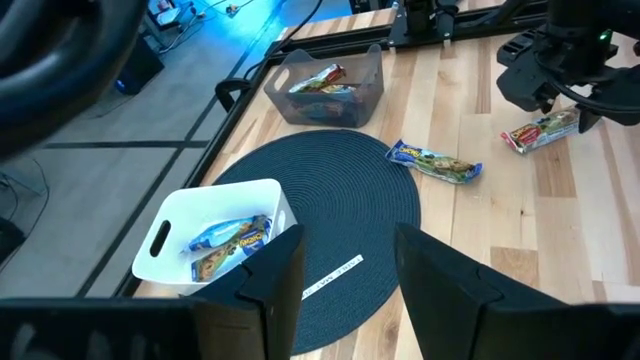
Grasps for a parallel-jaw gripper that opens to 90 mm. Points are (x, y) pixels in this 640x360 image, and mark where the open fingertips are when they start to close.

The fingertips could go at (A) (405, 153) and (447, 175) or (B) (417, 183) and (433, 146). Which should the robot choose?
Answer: B

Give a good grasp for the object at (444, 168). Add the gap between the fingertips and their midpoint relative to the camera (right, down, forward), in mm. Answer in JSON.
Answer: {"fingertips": [[418, 183], [442, 147]], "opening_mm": 74, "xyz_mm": [157, -26, 468]}

